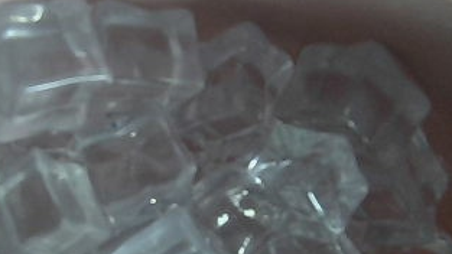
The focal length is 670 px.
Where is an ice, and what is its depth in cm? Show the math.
Pixel: (36, 68)
Opposite edges: (25, 2), (47, 130)
Size in pixels = sqrt((47 - 25)^2 + (130 - 2)^2) = 130 px
Real size: about 2.7 cm
Distance from the camera = focal length * real size / size in pixels = 670 * 2.7 / 130 = 13.9 cm
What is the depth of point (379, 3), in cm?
11.5
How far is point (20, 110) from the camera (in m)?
0.136
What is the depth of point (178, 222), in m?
0.151
